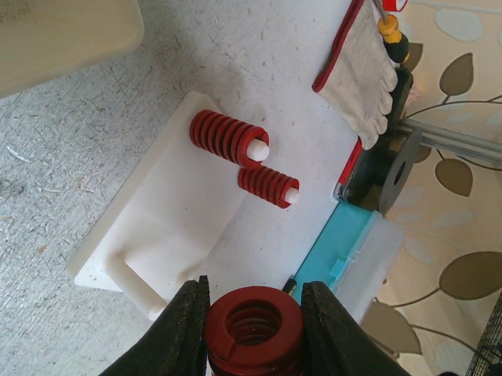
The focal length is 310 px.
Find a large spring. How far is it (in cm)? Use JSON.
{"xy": [239, 141], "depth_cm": 20.0}
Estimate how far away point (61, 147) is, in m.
0.178
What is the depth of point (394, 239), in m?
0.558
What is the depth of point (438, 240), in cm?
65.6
